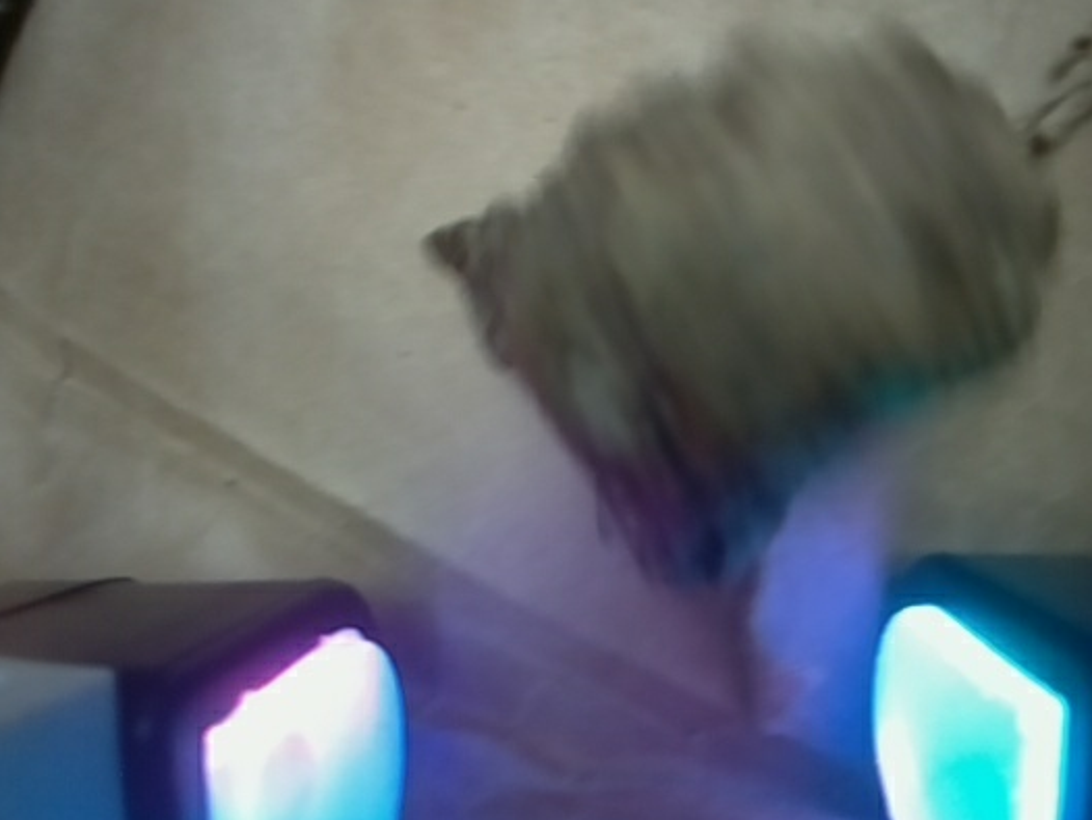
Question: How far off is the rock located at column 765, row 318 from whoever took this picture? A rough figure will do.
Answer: 6 cm

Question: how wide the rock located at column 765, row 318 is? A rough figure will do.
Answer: 5 cm

